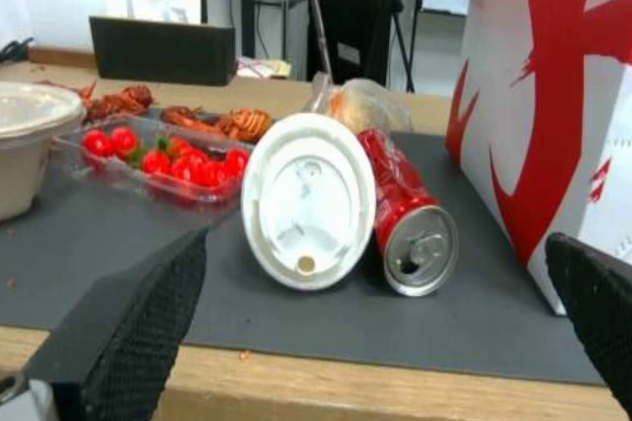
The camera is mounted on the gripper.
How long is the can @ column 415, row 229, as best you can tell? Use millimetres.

Best guess, 125 millimetres.

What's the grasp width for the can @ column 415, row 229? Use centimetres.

Roughly 4.2 centimetres.

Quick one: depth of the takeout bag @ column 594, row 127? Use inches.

Close to 9.6 inches.

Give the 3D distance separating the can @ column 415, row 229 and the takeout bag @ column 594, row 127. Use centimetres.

About 11.7 centimetres.

